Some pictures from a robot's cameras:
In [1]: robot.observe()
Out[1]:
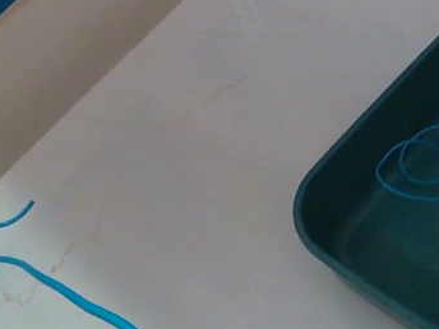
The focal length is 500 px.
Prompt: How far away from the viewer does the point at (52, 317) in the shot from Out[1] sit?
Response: 442 millimetres, roughly.

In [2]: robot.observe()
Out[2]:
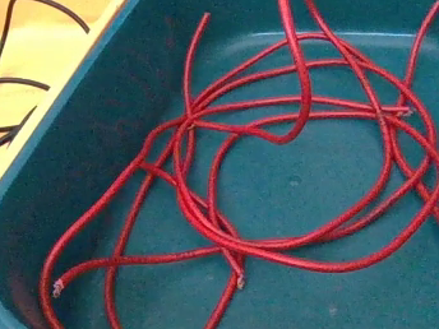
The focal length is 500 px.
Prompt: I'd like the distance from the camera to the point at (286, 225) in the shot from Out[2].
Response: About 209 millimetres from the camera.

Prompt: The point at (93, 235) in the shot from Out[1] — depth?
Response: Roughly 488 millimetres.

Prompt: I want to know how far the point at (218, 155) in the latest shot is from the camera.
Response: The camera is 236 millimetres from the point at (218, 155) in the latest shot.

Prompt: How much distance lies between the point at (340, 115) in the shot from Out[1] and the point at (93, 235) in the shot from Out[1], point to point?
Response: It comes to 259 millimetres.

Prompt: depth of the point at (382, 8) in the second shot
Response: Approximately 275 millimetres.

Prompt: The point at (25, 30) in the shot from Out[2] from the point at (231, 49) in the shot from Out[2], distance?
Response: That's roughly 156 millimetres.

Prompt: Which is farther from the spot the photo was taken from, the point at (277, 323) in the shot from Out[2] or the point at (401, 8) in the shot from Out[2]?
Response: The point at (401, 8) in the shot from Out[2] is further.

